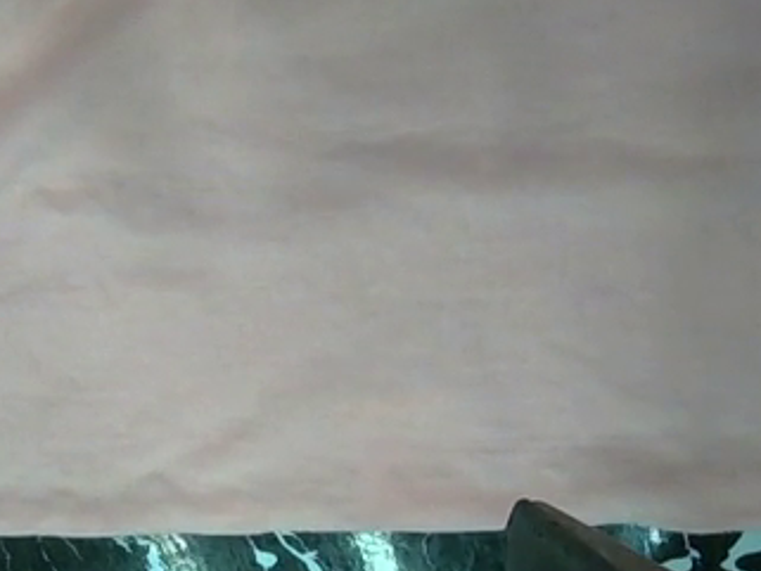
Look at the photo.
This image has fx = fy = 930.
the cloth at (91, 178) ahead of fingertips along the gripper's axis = 10.3 centimetres
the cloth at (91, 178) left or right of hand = left
